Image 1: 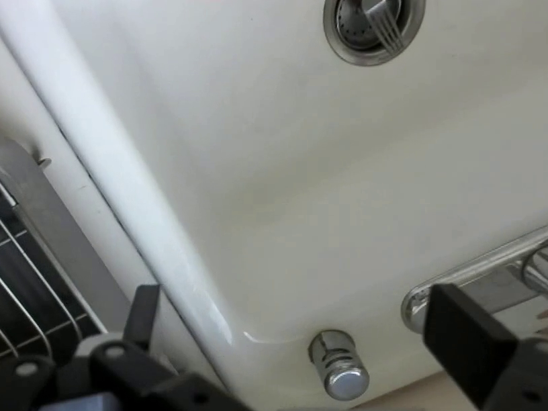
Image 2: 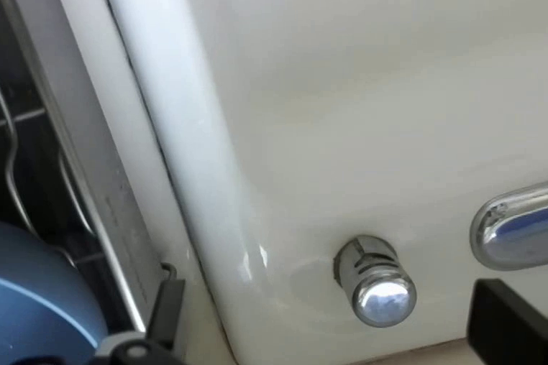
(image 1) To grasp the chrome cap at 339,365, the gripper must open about 4.0 centimeters.
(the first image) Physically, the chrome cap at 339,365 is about 6.6 centimeters in length.
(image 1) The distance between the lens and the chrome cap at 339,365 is 43.1 centimeters.
